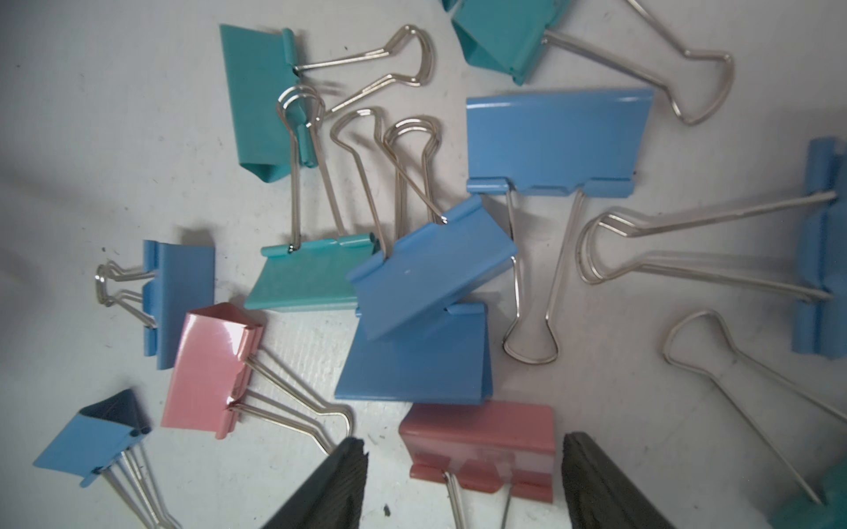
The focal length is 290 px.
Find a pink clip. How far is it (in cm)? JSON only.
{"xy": [481, 425], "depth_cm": 9.3}
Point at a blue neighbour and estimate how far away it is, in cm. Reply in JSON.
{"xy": [413, 362], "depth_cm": 9.4}
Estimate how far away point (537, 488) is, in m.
0.10
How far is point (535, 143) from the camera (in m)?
0.09
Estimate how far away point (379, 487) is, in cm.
11.7
